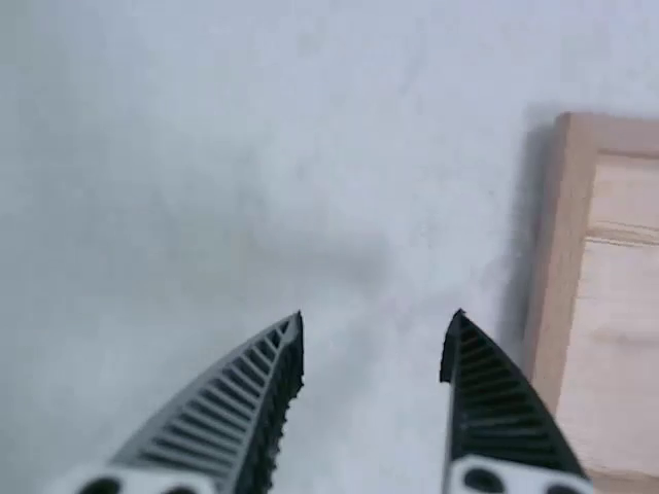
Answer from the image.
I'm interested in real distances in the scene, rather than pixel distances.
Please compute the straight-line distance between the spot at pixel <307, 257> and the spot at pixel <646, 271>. 4.1 inches
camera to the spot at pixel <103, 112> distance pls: 5.6 inches
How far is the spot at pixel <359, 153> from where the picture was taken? 5.6 inches
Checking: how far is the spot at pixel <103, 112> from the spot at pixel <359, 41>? 3.2 inches
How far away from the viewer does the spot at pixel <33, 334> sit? 5.9 inches
